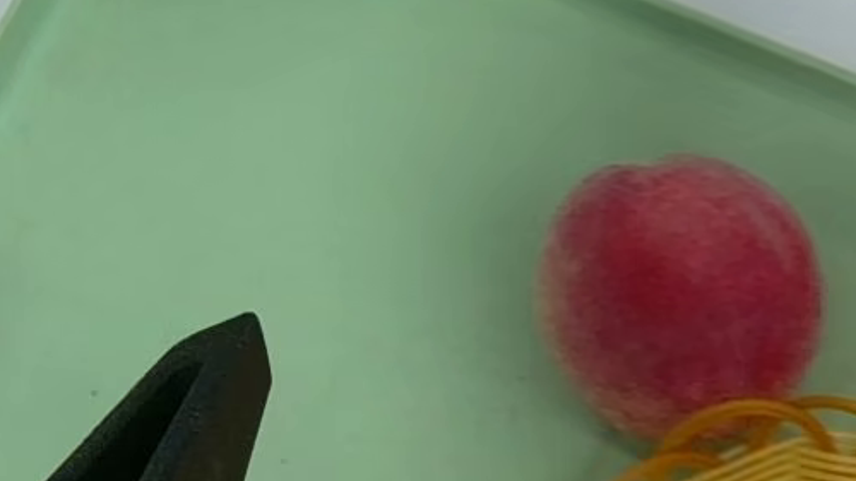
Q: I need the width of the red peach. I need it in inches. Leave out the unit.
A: 2.6
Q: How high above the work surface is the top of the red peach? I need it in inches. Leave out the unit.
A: 2.9
